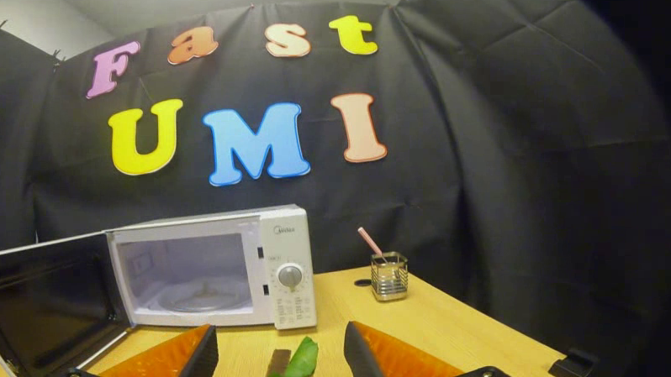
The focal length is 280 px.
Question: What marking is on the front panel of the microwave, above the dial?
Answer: There is a Midea brand logo printed near the top of the panel.

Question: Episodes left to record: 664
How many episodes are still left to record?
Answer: There are 664 episodes left to record.

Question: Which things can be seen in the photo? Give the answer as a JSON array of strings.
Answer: ["microwave", "table", "holder", "pink stick", "green object", "brown object", "foam letters", "black cloth backdrop", "gripper fingers"]

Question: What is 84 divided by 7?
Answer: It is 12.

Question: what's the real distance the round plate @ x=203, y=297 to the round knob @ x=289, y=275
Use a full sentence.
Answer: The 3D distance between the round plate @ x=203, y=297 and the round knob @ x=289, y=275 comes to 26.8 centimetres.

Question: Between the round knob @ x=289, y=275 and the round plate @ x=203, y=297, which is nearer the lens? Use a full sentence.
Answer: Of the round plate @ x=203, y=297 and the round knob @ x=289, y=275, nearest the camera position is the round knob.

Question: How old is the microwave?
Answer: Can't tell from the photo.

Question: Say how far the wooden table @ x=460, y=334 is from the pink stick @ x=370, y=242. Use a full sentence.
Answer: The straight-line distance between the wooden table @ x=460, y=334 and the pink stick @ x=370, y=242 is 31.4 centimetres.

